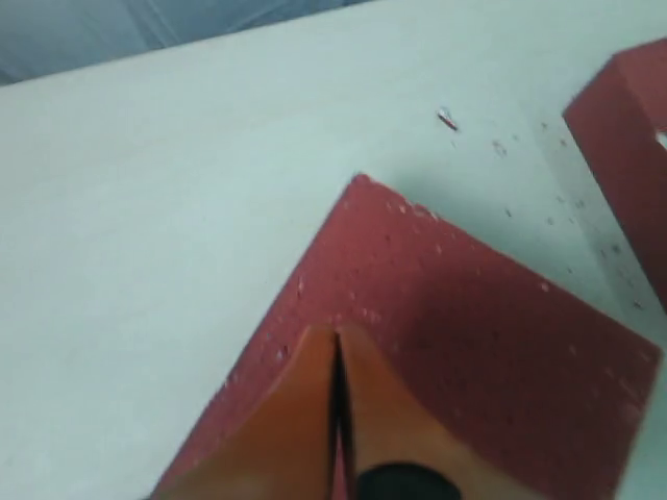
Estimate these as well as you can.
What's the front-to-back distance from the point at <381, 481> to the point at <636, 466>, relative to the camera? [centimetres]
15.0 cm
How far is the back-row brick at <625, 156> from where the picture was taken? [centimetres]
22.8 cm
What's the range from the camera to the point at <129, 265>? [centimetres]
22.8 cm
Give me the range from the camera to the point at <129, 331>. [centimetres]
21.9 cm
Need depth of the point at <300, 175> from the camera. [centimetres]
24.6 cm
